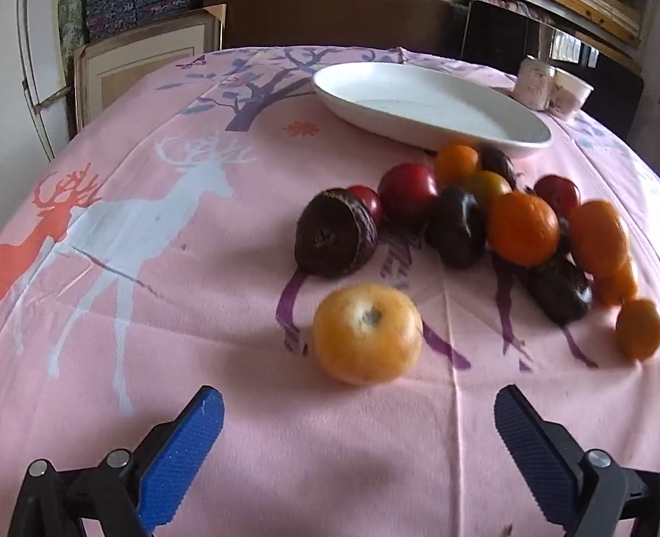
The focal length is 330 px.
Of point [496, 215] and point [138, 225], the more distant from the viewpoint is point [138, 225].
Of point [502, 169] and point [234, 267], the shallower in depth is point [234, 267].
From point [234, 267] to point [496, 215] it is 0.144 m.
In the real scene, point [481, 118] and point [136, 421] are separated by 0.430 m, point to point.
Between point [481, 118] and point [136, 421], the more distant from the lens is point [481, 118].
